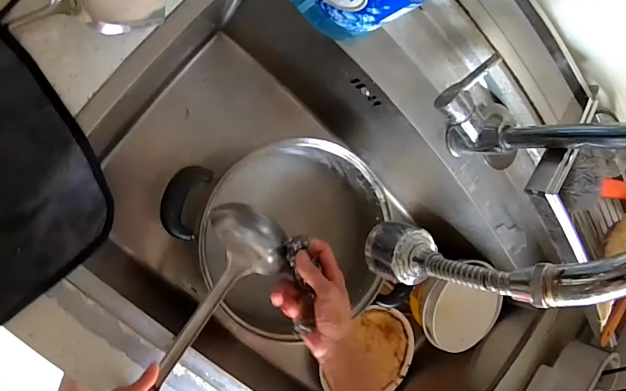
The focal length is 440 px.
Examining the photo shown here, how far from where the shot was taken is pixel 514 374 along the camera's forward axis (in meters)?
0.605

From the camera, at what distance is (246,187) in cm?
61.6

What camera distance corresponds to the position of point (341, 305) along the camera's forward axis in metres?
0.461

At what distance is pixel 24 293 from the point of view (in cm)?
34.3

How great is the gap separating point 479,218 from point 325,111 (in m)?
0.266

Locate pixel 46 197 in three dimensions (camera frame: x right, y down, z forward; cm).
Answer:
(-24.8, -0.3, 35.3)

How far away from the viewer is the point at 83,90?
0.364 meters

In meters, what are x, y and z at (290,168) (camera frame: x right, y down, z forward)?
(-0.032, -0.039, 0.626)

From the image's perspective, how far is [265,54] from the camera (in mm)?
577

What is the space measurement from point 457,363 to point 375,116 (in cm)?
53.6

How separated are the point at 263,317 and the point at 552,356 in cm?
51.1

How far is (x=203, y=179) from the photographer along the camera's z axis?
1.560ft

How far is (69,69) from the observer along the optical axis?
359mm

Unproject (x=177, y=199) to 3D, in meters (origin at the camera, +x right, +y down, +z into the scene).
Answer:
(-0.149, 0.003, 0.462)

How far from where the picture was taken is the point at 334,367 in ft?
1.473
